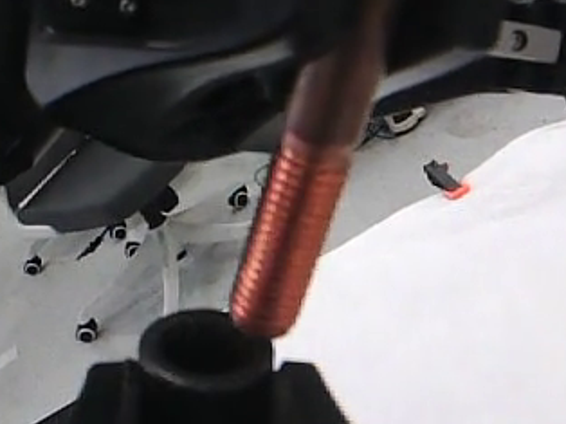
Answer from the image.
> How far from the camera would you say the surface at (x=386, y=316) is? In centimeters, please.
~67.1 cm
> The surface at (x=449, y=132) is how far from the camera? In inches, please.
~100.4 in
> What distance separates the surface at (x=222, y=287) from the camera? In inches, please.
~98.1 in
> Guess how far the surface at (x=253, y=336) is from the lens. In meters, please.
~0.112 m
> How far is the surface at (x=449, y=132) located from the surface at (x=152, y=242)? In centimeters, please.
~102.8 cm
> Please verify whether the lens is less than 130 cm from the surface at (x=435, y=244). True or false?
true
